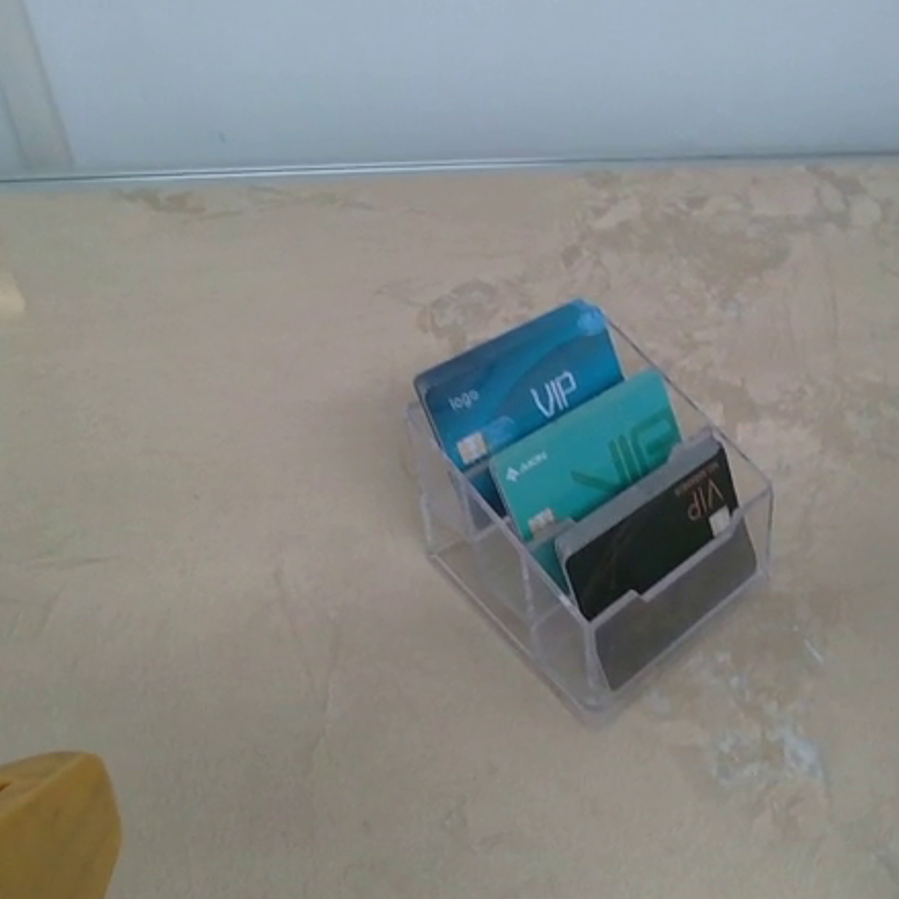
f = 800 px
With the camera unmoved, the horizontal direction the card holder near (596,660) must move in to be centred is left.
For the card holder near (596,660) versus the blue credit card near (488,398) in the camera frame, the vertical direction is down.
